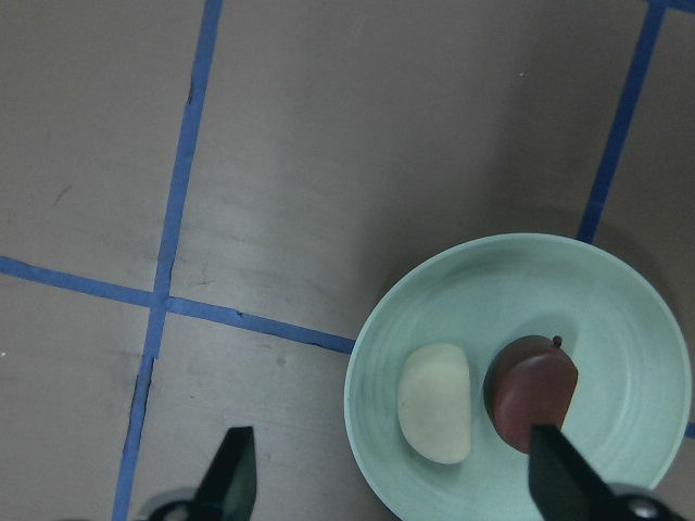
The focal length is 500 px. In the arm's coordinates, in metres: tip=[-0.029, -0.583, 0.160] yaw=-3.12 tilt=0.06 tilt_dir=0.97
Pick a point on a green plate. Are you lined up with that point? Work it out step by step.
Green plate: pixel (495, 290)
Where the gripper would land: (380, 325)
Gap right in the picture ≈ 0.069 m
Gap up in the picture ≈ 0.018 m
Picture right, in the arm's axes = (cos(yaw), sin(yaw)) = (cos(-3.12), sin(-3.12)) = (-1.000, -0.022)
Picture up, in the arm's axes = (-sin(yaw), cos(yaw)) = (0.022, -1.000)
Move = gap right × picture right + gap up × picture up = 0.069 × (-1.000, -0.022) + 0.018 × (0.022, -1.000) = (-0.069, -0.020) m
Target = tip + move = (-0.029, -0.583) + (-0.069, -0.020) = (-0.098, -0.603) m
Distance to move = √((-0.069)² + (-0.020)²) = 0.072 m
Lined up (within 0.02 m)? 0.072 ≥ 0.02, so no
